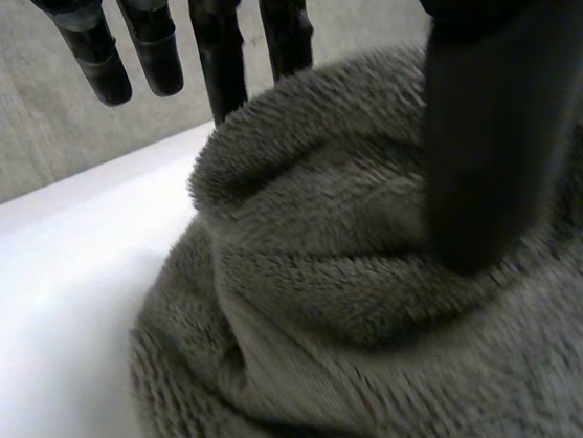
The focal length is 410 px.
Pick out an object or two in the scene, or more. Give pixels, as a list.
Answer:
- towel (349, 302)

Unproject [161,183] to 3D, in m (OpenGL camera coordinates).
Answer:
(-0.127, 0.035, -0.401)

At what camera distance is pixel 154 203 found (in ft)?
1.16

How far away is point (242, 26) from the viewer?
71.8cm

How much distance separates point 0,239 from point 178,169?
174 millimetres

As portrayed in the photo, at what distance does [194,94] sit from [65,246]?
0.42 meters

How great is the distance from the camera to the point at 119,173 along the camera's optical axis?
48.9 centimetres

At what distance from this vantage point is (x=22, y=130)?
1.639 ft

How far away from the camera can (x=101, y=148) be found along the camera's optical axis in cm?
57.1

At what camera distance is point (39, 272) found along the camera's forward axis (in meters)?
0.28

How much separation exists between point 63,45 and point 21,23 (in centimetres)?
4.9

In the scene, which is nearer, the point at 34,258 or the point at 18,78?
the point at 34,258

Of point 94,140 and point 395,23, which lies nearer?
point 94,140

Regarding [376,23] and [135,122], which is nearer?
[135,122]

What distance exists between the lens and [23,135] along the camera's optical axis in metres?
0.50

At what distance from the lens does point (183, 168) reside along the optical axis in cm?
43.8

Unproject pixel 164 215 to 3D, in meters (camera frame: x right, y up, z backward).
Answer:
(-0.099, 0.003, -0.321)

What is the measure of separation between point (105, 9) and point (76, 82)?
108 mm
